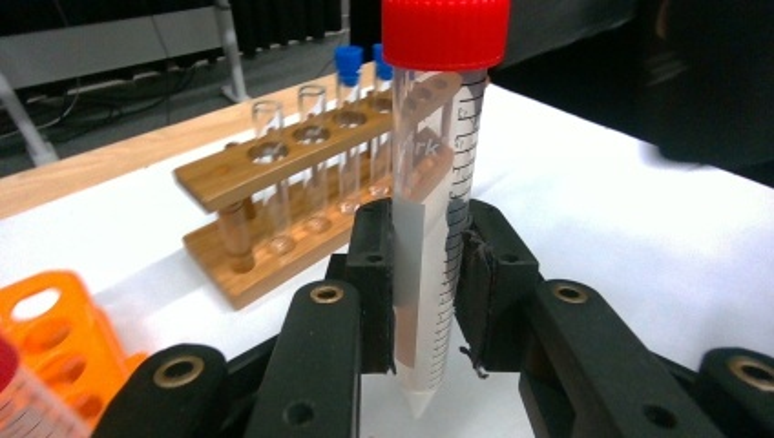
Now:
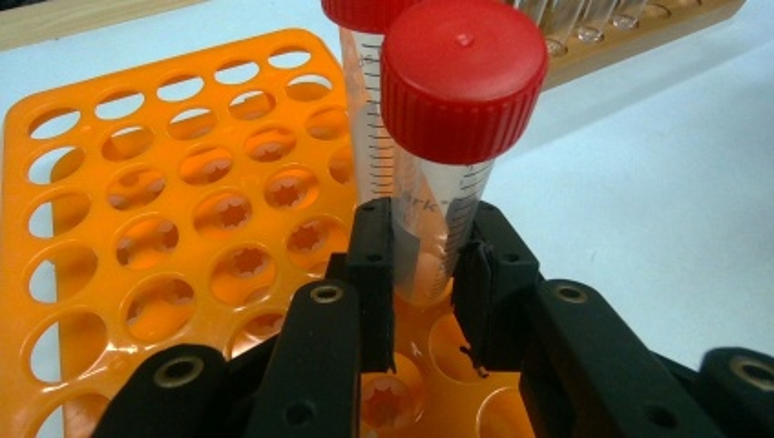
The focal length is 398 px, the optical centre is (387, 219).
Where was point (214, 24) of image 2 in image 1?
[1, 245]
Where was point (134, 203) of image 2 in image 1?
out of view
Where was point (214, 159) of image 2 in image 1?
out of view
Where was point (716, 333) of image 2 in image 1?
out of view
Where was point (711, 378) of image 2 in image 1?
on the gripper
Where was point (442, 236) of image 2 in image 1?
moved
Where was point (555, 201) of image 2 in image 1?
hidden
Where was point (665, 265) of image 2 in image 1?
[408, 412]
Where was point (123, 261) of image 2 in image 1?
out of view
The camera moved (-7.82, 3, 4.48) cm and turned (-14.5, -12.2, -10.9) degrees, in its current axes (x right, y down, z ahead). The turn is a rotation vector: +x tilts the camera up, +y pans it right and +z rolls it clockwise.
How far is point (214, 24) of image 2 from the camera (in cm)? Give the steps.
Match in image 1: (1, 245)
Lens distortion: small
Corrected for the turn = (1, 245) rotated by (14.5, 12.2, 10.9) degrees = (140, 90)
Parallax in x = 140 - 214 = -74 px
Pixels from centre = 140 - 387 = -247 px
Depth = (focal length * move right - pixels from centre * move ahead) / parallax = (398 * (-7.82) - (-247) * 4.48) / (-74) = (-3112.36 - (-1106.56)) / (-74) = -2005.8 / (-74) = 27.1 cm
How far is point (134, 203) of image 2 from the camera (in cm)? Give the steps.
Match in image 1: out of view, so can't triangulate
Estimated depth ≈ 12.8 cm
